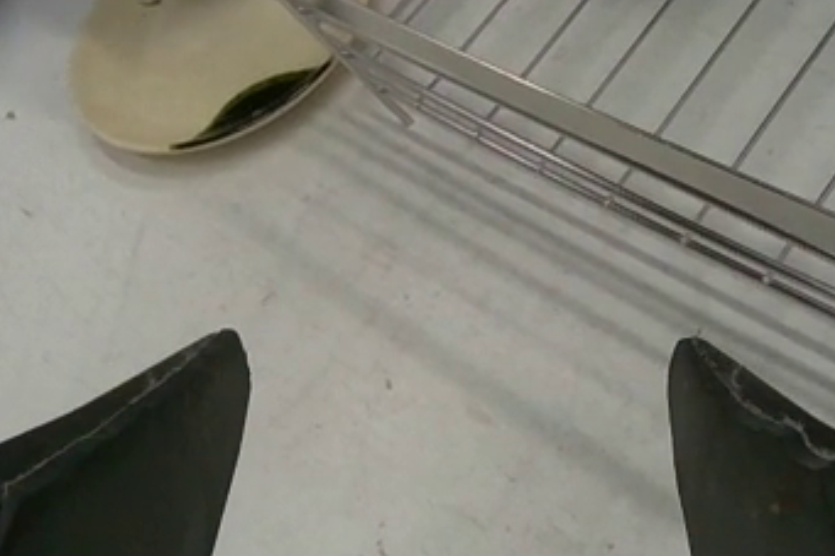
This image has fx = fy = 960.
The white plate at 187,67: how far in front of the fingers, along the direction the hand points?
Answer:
about 27.1 cm
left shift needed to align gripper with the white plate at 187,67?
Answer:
yes
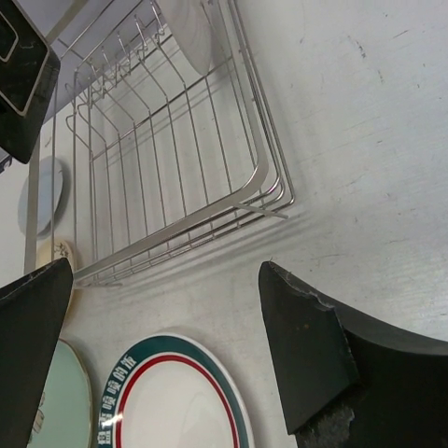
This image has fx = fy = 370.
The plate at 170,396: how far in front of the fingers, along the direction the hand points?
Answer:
about 2.2 cm
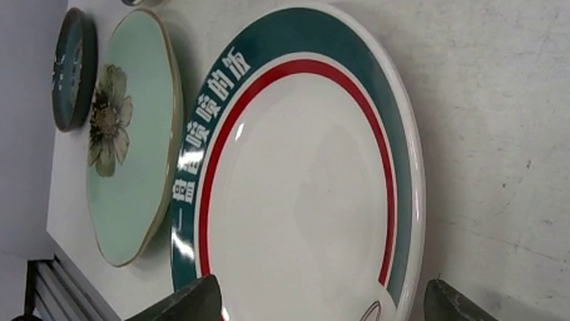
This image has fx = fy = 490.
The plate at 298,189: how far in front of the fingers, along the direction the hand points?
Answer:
about 9.1 cm
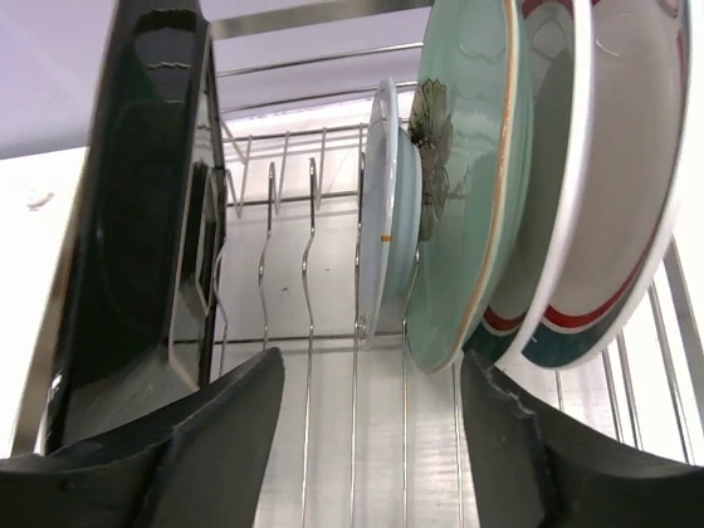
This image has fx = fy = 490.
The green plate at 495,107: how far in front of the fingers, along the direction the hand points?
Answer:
about 8.0 cm
